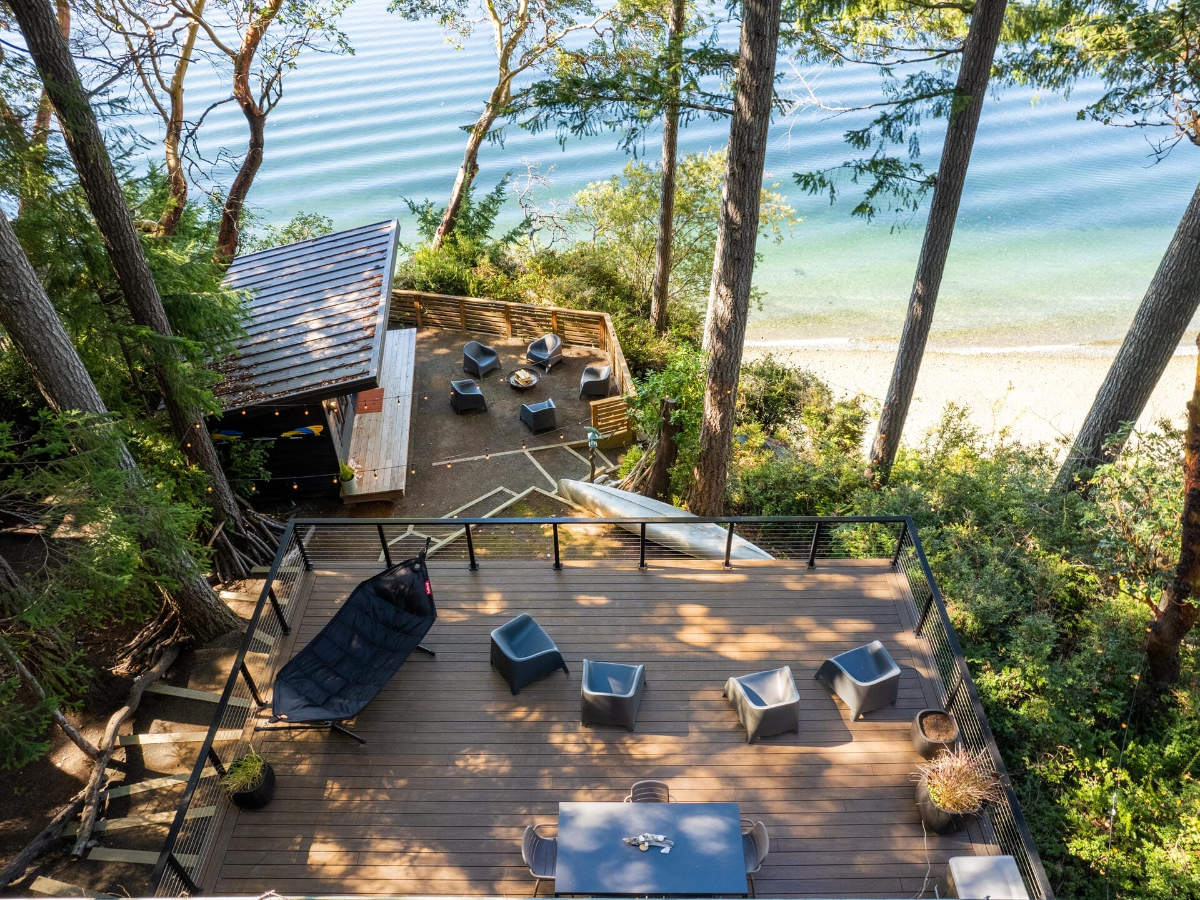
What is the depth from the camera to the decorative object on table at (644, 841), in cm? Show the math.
Edge pixels: (622, 839), (673, 844)
Physical span across the line of sight: about 35.6 cm
Apparent span = sqrt((673 - 622)^2 + (844 - 839)^2) = 51 px
Focal length: about 730 px
Distance from the camera = focal length * physical span / apparent span = 730 * 35.6 / 51 = 509.6 cm
